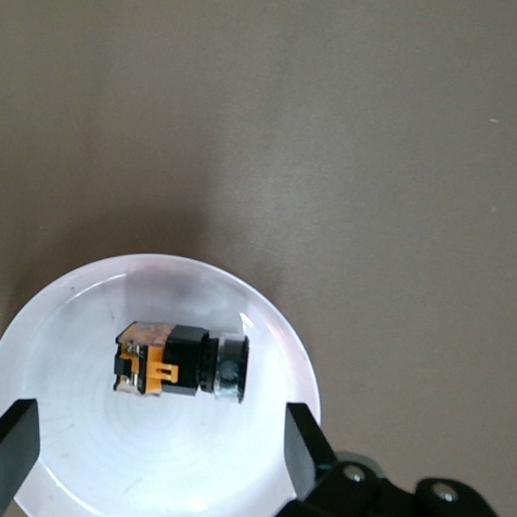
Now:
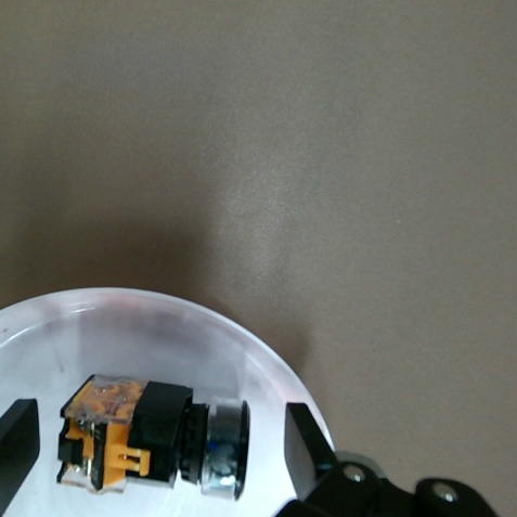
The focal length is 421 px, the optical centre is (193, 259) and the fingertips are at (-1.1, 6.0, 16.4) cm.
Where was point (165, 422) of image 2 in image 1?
[188, 347]
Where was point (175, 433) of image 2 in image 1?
[195, 354]
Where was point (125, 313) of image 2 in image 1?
[158, 275]
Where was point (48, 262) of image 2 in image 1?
[100, 239]
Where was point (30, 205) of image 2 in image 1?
[88, 197]
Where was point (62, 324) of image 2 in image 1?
[112, 284]
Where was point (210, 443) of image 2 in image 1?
[220, 362]
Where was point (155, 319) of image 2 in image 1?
[180, 278]
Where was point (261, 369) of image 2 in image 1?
[259, 314]
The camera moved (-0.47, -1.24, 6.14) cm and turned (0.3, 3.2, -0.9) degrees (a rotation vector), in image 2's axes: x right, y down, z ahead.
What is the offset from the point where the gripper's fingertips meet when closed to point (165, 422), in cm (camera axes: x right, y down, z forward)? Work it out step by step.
Match in image 1: (188, 347)
Lens distortion: small
Corrected for the turn = (188, 347) rotated by (-0.3, -3.2, 0.9) degrees = (163, 349)
Shift in y = 349 − 422 = -73 px
Pixels from centre = 349 − 259 = 90 px
Depth = (focal length × move down − pixels from centre × move ahead) ÷ shift = (421 × (-1.24) − 90 × 6.14) ÷ (-73) = (-522.04 − 552.6) ÷ (-73) = -1074.64 ÷ (-73) = 14.7 cm
Right of the camera = (x − centre x) × depth ÷ focal length = (165 − 193) × 14.7 ÷ 421 = -1.0 cm
Down from the camera = (y − centre y) × depth ÷ focal length = (422 − 259) × 14.7 ÷ 421 = 5.7 cm
From the fingertips = (right, down, depth) − fingertips = (-1.0, 5.7, 14.7) − (-1.1, 6.0, 16.4) = (0.1, -0.3, -1.7) cm
Between the fingers? yes
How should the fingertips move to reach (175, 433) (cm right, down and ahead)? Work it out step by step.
Match in image 1: (195, 354)
Lens distortion: small
Corrected for the turn = (195, 354) rotated by (-0.3, -3.2, 0.9) degrees = (170, 356)
Shift in y = 356 − 433 = -77 px
Pixels from centre = 356 − 259 = 97 px
Depth = (focal length × move down − pixels from centre × move ahead) ÷ shift = (421 × (-1.24) − 97 × 6.14) ÷ (-77) = (-522.04 − 595.58) ÷ (-77) = -1117.62 ÷ (-77) = 14.5 cm
Right of the camera = (x − centre x) × depth ÷ focal length = (175 − 193) × 14.5 ÷ 421 = -0.6 cm
Down from the camera = (y − centre y) × depth ÷ focal length = (433 − 259) × 14.5 ÷ 421 = 6.0 cm
From the fingertips = (right, down, depth) − fingertips = (-0.6, 6.0, 14.5) − (-1.1, 6.0, 16.4) = (0.5, 0.0, -1.9) cm
Between the fingers? yes
